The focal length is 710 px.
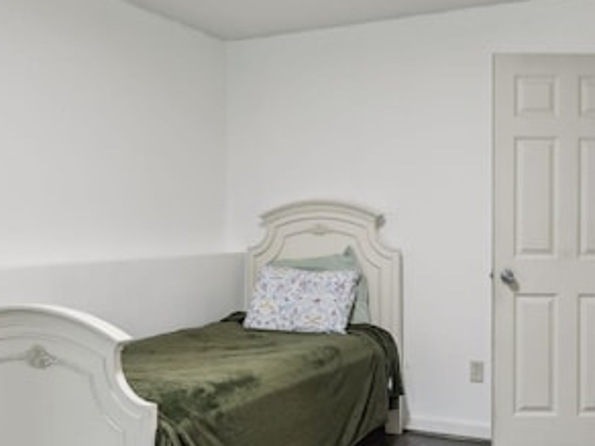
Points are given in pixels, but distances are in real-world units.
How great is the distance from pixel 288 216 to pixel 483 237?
120cm

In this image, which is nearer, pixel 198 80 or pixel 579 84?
pixel 579 84

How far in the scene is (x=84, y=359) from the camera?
2340 millimetres

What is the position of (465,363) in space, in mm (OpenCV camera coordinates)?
(918, 765, 3806)

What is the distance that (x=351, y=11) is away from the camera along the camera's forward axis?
3929 millimetres

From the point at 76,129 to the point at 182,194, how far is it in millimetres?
833

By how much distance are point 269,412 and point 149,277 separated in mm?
1338

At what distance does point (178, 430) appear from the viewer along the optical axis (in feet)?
7.56

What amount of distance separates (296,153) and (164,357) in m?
1.70

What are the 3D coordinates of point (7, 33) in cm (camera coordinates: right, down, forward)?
(-124, -82, 324)

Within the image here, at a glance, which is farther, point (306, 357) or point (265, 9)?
point (265, 9)

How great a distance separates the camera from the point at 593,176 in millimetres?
3333

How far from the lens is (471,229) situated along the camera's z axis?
12.5 feet

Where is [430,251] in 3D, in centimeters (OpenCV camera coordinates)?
(75, 16, 391)

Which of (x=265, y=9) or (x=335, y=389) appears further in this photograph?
(x=265, y=9)

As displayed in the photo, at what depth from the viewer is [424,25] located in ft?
13.0

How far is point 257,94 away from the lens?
454cm

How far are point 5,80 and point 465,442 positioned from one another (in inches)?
112

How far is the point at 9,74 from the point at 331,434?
2.12 metres

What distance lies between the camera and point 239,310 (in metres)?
4.44

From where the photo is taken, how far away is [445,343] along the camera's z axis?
12.7ft
